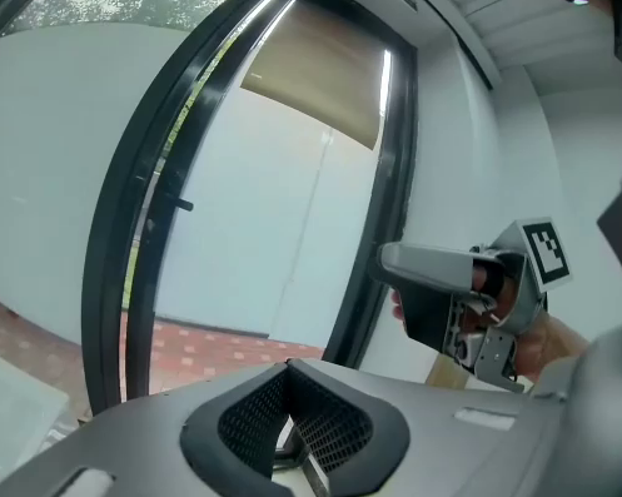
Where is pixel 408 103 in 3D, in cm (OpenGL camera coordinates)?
(47.6, 67.6, -73.8)

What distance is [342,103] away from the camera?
0.631 meters

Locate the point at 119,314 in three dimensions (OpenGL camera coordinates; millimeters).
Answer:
(-477, -167, -314)

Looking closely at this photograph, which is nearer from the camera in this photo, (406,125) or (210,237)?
(210,237)

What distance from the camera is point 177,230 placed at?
0.441 meters

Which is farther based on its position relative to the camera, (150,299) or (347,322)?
(347,322)

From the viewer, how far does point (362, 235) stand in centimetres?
69.9

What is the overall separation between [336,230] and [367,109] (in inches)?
20.80

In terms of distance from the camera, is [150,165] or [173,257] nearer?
[150,165]

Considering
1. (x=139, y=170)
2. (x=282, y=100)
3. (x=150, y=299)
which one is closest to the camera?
(x=139, y=170)

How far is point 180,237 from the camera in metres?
0.447

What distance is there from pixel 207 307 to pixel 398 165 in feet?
2.856

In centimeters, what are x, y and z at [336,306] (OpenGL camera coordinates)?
(9.4, -20.9, -67.4)

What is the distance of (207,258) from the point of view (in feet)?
1.586

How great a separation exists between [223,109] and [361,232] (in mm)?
619

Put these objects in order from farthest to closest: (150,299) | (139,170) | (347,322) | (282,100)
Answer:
(347,322) > (282,100) > (150,299) > (139,170)

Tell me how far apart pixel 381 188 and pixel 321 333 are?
59.9cm

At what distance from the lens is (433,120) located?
0.686 metres

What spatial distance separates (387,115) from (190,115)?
2.496 ft

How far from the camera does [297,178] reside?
586 mm

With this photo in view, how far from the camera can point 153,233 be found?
404 millimetres

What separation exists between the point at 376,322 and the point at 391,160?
647 mm

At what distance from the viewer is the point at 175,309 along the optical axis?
0.449 metres
